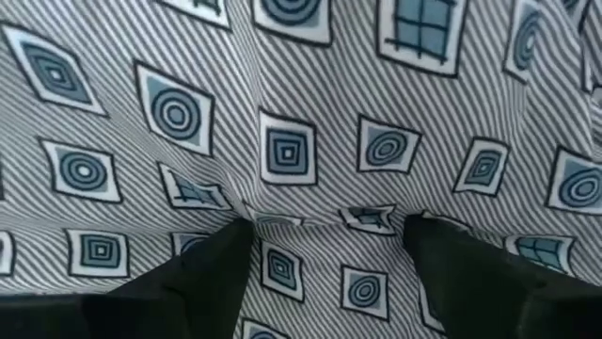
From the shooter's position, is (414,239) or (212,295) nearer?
(212,295)

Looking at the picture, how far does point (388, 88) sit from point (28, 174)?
0.11m

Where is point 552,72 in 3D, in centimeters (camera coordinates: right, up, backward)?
(6.9, 2.8, -8.4)

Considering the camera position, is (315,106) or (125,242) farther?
(125,242)

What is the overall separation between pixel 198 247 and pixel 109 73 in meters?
0.05

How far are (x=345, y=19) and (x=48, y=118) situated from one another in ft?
0.28

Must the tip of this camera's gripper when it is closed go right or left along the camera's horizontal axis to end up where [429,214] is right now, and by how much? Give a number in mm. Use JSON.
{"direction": "right", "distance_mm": 31}

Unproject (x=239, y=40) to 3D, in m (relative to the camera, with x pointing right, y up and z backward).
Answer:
(-0.016, 0.033, -0.077)

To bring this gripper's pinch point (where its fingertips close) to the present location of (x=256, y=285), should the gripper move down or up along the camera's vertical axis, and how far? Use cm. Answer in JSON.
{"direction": "down", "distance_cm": 2.0}

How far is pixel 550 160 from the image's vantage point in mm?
92

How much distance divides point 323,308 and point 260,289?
0.02 meters

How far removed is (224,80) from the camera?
0.08m

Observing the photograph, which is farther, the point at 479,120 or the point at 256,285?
the point at 256,285

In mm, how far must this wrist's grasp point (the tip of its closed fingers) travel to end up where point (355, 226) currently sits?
12

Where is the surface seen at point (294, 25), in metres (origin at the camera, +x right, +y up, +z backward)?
(-0.002, 0.035, -0.072)

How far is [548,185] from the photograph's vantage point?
9.4 cm

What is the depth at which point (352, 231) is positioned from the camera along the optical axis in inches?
3.92

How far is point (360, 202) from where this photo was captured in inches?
3.69

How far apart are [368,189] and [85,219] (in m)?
0.09

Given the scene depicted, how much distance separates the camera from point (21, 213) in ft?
0.31

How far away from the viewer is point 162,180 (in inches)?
3.74

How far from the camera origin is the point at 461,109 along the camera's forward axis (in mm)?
83

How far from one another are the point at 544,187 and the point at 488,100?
0.04m

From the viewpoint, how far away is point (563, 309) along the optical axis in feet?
0.16

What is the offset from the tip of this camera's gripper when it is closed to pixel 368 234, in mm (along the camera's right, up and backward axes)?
(11, -1, 10)
